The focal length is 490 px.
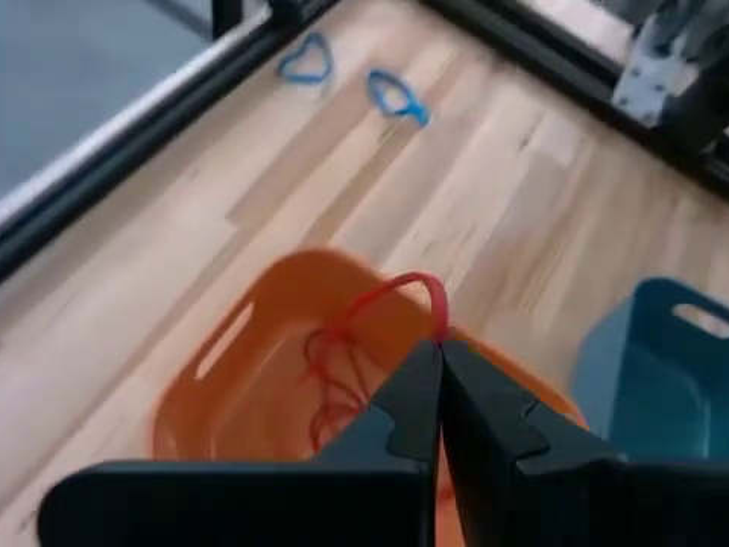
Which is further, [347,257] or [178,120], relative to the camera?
[178,120]

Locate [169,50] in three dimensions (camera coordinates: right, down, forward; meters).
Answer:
(-0.616, -0.706, 1.601)

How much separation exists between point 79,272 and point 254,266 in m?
0.108

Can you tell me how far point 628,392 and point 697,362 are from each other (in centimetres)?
6.4

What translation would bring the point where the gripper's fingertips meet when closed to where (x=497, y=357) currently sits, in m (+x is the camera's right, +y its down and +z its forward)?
(0.058, 0.028, 0.167)

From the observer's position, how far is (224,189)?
37.5 centimetres

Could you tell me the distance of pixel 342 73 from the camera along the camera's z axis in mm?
454

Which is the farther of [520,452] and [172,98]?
[172,98]

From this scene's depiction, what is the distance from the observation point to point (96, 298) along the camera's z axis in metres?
0.322

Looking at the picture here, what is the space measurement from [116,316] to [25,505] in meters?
0.110

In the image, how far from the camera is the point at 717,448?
1.153ft

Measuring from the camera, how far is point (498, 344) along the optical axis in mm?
365

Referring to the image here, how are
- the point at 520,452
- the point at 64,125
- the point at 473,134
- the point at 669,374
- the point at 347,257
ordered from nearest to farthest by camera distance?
the point at 520,452
the point at 347,257
the point at 669,374
the point at 473,134
the point at 64,125

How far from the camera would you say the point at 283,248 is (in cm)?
36.4

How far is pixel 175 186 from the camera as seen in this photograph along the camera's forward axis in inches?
14.47

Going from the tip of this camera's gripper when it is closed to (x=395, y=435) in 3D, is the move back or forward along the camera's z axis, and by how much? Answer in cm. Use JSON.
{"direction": "back", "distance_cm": 4.5}

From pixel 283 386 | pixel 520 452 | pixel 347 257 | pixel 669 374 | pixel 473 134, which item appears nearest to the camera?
pixel 520 452

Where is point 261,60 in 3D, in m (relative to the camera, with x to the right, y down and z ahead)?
(-0.089, -0.186, 0.436)

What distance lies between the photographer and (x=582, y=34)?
558 millimetres

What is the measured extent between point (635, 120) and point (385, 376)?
38.5cm

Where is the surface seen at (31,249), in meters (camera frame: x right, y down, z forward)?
(-0.208, -0.015, 0.320)

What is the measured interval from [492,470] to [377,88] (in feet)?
1.435

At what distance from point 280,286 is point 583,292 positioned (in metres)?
0.259

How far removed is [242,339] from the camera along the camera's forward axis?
28.5cm

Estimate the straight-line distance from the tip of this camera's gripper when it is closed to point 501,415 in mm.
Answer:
40

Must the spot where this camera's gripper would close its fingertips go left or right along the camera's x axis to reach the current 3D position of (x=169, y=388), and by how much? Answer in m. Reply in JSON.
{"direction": "left", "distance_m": 0.107}

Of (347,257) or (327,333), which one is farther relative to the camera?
(327,333)
